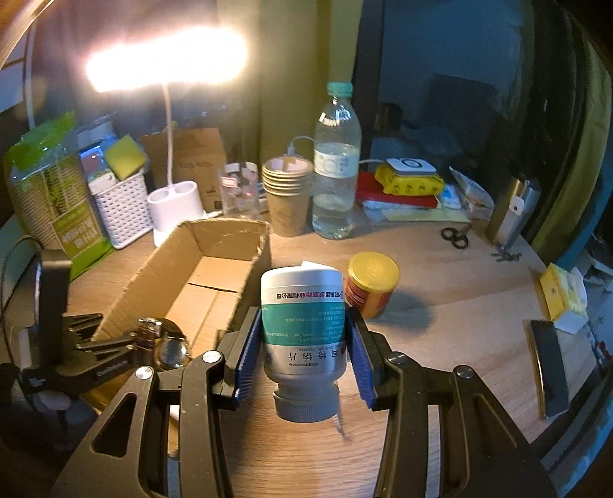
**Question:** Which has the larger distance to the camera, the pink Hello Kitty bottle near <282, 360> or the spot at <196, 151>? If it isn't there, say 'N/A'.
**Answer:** N/A

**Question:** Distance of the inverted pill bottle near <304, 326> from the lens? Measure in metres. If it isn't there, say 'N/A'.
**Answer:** 0.096

